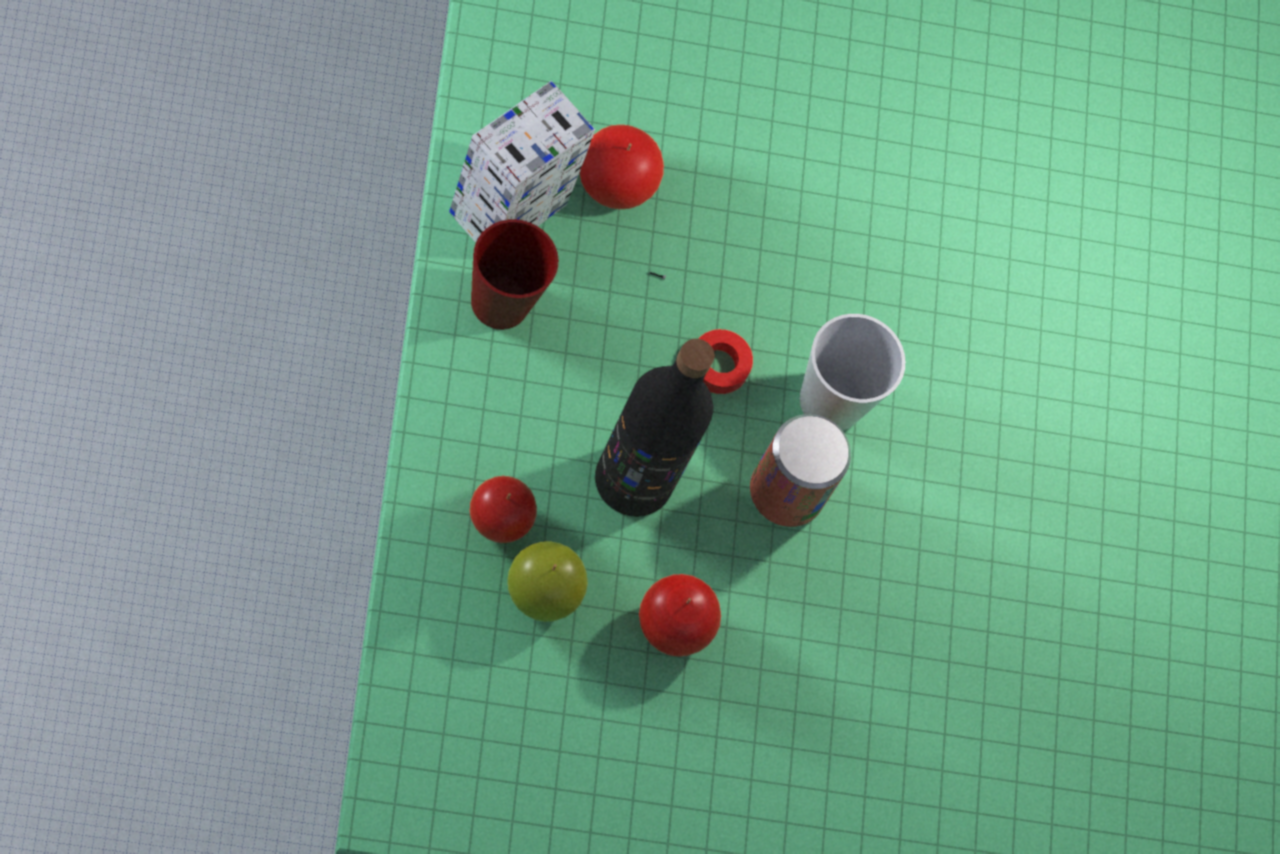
What's the distance to the box seen at (522, 163) from the camera position (metres)?
3.14 meters.
So how far away from us is the cup seen at (511, 272) in this picture (metres)?
3.26 meters.
How far is the bottle seen at (657, 433) from where the picture was taken (metres)?
3.03 meters.
Which of the can seen at (800, 470) or pixel (402, 251) is the shorter distance from the camera?
The can seen at (800, 470).
